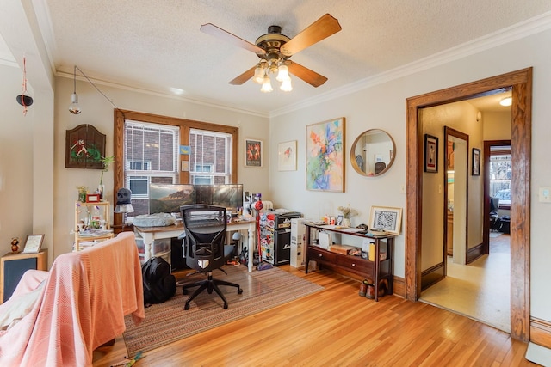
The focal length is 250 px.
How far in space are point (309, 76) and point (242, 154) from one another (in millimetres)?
2479

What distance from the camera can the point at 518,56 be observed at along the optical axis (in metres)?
2.17

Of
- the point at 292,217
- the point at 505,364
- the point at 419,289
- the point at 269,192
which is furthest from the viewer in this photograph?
the point at 269,192

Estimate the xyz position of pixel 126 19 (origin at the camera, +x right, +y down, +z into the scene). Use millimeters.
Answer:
(-1209, -1339, 2072)

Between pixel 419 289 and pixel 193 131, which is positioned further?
pixel 193 131

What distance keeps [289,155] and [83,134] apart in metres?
2.97

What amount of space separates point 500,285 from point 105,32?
5.17 meters

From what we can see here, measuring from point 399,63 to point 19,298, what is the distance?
3.73m

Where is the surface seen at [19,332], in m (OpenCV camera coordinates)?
(-1.24, 0.72, 1.23)

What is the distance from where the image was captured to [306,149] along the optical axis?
418 cm

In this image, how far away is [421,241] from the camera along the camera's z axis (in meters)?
2.99

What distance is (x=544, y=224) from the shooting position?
2043mm

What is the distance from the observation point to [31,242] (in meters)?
2.72

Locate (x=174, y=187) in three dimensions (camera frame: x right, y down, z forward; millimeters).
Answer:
(-1380, 59, 3473)

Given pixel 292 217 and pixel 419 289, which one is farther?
pixel 292 217

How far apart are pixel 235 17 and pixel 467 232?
4568mm

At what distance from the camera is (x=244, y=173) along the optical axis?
4629 millimetres

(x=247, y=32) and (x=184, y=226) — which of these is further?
(x=184, y=226)

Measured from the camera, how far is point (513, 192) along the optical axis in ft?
7.13

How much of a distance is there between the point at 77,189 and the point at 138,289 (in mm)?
1938

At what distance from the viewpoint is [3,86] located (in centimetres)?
274

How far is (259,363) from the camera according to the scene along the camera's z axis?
5.95 feet

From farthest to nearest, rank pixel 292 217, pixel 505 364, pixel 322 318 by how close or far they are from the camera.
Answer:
pixel 292 217, pixel 322 318, pixel 505 364
